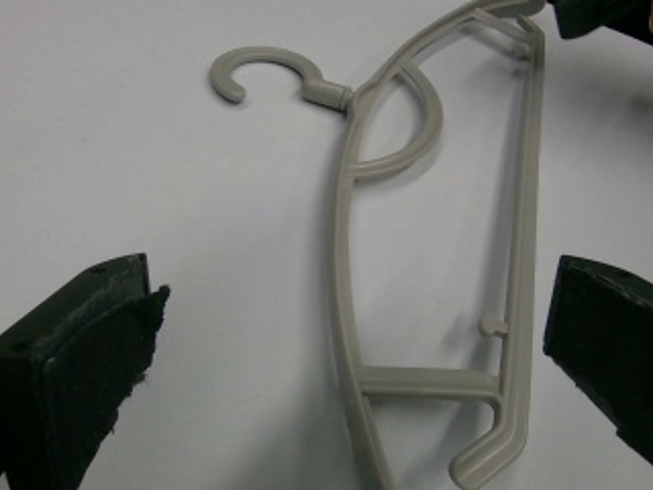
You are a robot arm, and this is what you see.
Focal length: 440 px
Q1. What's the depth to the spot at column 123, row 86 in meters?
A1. About 0.246 m.

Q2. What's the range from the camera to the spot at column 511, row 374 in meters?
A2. About 0.178 m.

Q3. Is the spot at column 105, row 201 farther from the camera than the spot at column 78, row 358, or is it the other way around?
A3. The spot at column 105, row 201.

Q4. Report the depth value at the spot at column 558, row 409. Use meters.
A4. About 0.181 m.

